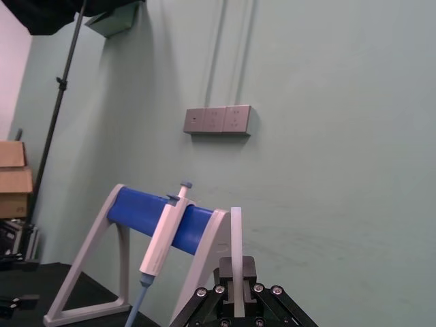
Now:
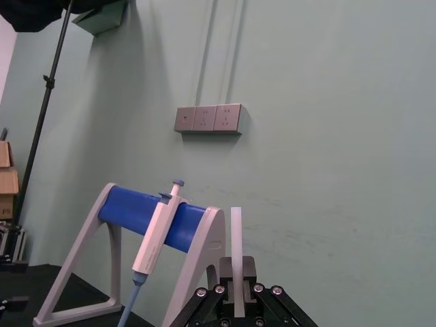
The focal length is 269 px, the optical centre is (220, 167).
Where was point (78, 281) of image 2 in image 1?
[87, 280]
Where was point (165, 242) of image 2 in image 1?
[172, 244]
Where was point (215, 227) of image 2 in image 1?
[222, 229]
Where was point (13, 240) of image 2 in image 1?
[26, 239]
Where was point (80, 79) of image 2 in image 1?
[92, 80]
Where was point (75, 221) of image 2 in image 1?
[86, 220]
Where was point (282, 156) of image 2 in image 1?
[291, 158]
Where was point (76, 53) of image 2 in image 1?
[88, 55]
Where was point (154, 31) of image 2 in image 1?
[164, 33]
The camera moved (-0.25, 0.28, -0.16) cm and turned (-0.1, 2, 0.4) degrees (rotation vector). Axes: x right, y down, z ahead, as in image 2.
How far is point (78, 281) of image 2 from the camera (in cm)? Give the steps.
Same point in image 1: (87, 280)
Lens distortion: small
Corrected for the turn = (87, 280) rotated by (0.1, -2, -0.4) degrees = (76, 282)
Parallax in x = 76 - 78 = -2 px, too small to triangulate
Depth by eye ~ 68.6 cm
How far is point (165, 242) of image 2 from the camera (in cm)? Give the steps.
Same point in image 1: (172, 244)
Lens distortion: small
Corrected for the turn = (172, 244) rotated by (0.1, -2, -0.4) degrees = (163, 244)
Parallax in x = 163 - 165 = -2 px, too small to triangulate
Depth by eye ~ 40.0 cm
